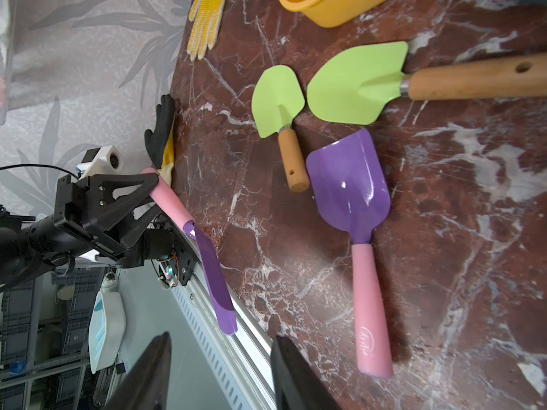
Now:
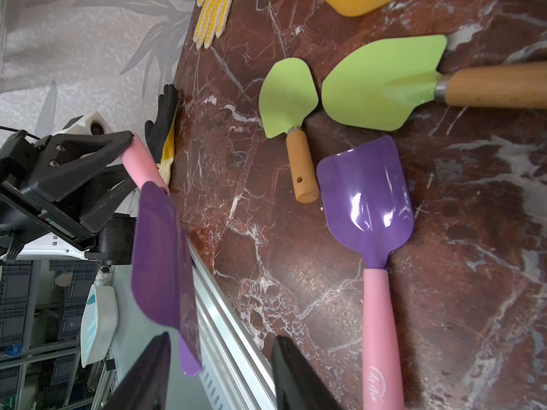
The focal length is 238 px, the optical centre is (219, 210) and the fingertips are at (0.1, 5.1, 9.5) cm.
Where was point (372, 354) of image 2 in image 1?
[362, 317]
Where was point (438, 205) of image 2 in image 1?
[409, 184]
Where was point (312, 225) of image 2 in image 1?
[306, 212]
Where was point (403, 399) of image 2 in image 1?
[390, 352]
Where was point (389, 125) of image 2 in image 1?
[366, 119]
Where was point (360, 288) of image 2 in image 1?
[349, 263]
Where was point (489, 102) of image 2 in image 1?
[442, 95]
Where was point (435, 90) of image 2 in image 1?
[400, 88]
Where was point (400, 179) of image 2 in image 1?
[377, 165]
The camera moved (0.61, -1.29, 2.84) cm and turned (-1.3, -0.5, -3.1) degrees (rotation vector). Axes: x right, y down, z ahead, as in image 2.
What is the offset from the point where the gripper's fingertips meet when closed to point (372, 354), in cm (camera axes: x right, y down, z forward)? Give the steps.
Match in image 1: (362, 317)
Lens distortion: small
With the camera's turn undone = (362, 317) rotated by (1.3, 0.5, 3.1) degrees = (358, 319)
Disparity in y = 319 - 354 = -35 px
Pixels from centre = 319 - 210 = 109 px
Depth = (focal length * move down - pixels from centre * move ahead) / disparity = (238 * (-1.29) - 109 * 2.84) / (-35) = (-307.02 - 309.56) / (-35) = -616.58 / (-35) = 17.6 cm
Right of the camera: about 11.4 cm
Down from the camera: about 10.0 cm
Offset = (right, down, depth) - fingertips = (11.4, 10.0, 17.6) - (0.1, 5.1, 9.5) = (11.3, 4.9, 8.1) cm
Between the fingers? no
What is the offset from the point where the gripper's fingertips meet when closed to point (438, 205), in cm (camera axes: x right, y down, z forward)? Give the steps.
Match in image 1: (409, 184)
Lens distortion: small
With the camera's turn undone = (409, 184) rotated by (1.3, 0.5, 3.1) degrees = (414, 189)
Disparity in x = 414 - 438 = -24 px
Pixels from centre = 414 - 219 = 195 px
Depth = (focal length * move right - pixels from centre * move ahead) / disparity = (238 * 0.61 - 195 * 2.84) / (-24) = (145.18 - 553.8) / (-24) = -408.62 / (-24) = 17.0 cm
Right of the camera = (x - centre x) * depth / focal length = (438 - 219) * 17.0 / 238 = 15.6 cm
Down from the camera = (y - centre y) * depth / focal length = (205 - 210) * 17.0 / 238 = -0.4 cm
Offset = (right, down, depth) - fingertips = (15.6, -0.4, 17.0) - (0.1, 5.1, 9.5) = (15.5, -5.5, 7.5) cm
Between the fingers? no
